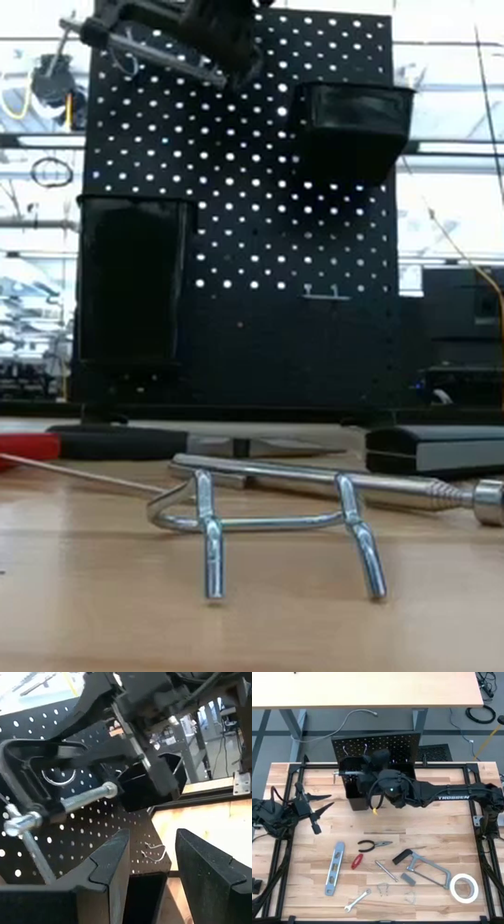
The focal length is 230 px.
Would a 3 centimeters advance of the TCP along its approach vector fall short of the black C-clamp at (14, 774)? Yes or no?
yes
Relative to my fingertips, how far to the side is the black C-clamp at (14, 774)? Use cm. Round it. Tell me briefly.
10 centimeters left, approximately.
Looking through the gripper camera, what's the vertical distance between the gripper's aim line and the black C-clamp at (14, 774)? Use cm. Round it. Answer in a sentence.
That's 2 centimeters up, gripper frame.
